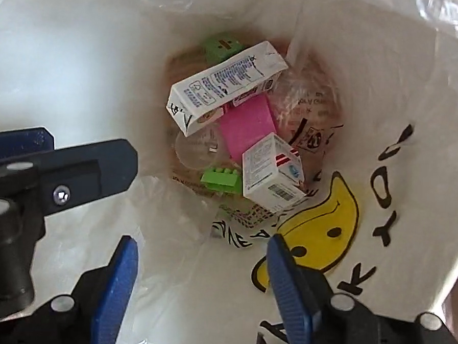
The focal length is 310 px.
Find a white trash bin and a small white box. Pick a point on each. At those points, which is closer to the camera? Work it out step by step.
White trash bin: pixel (41, 37), depth ≈ 15.9 cm
Small white box: pixel (270, 169), depth ≈ 26.9 cm
Depths: 15.9 < 26.9
Closer to the camera: white trash bin
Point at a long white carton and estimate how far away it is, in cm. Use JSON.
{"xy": [224, 84], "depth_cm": 29.3}
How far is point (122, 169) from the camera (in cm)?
9.6
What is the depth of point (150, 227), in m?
0.23
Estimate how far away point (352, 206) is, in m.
0.18
